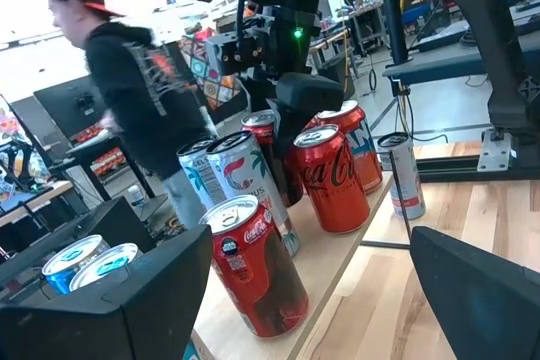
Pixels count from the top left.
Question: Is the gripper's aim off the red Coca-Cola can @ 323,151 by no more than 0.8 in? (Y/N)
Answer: N

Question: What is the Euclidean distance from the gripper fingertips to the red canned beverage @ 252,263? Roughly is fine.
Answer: around 6 in

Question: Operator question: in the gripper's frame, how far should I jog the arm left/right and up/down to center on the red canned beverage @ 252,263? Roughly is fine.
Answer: left by 1 in, down by 4 in

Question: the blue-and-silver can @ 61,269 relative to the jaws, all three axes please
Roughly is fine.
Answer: left by 8 in, down by 4 in, forward by 5 in

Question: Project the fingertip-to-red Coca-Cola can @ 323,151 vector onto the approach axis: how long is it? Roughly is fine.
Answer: around 10 in

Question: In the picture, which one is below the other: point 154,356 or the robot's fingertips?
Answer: point 154,356

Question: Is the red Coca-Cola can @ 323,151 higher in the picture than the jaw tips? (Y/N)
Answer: Y

